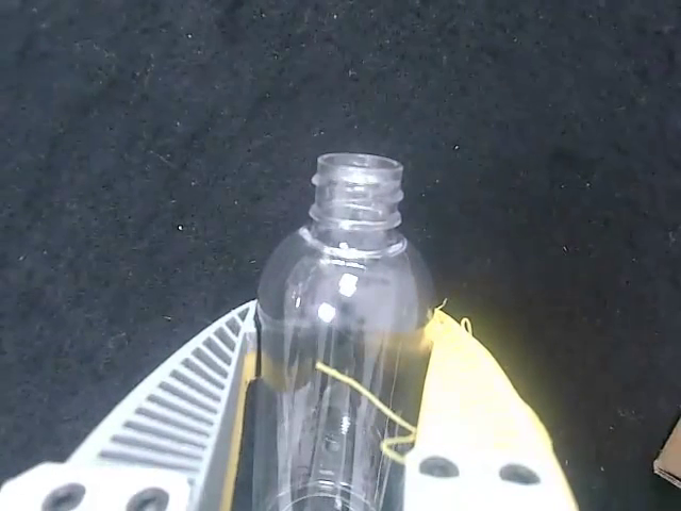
Camera-to-spot at pixel x=555, y=305 range?
Answer:
~6.6 in
Please determine whether the spot at pixel x=86, y=458 is closer to the camera than the spot at pixel x=263, y=106. Return a boolean.
Answer:
True
distance from camera to the spot at pixel x=673, y=218?
Answer:
~6.8 in
How distant is the spot at pixel x=551, y=429 from the spot at pixel x=555, y=305?
Answer:
~1.7 in
How far from the camera would you say the spot at pixel x=618, y=248 is?
Answer:
~6.7 in
For this image, determine the depth of the spot at pixel x=551, y=429.
Answer:
~6.5 in
How far into the scene is the spot at pixel x=108, y=89, counting from the camera?
Answer:
~6.2 in
what's the real distance the spot at pixel x=263, y=106 to the spot at pixel x=618, y=248
Answer:
~5.2 in
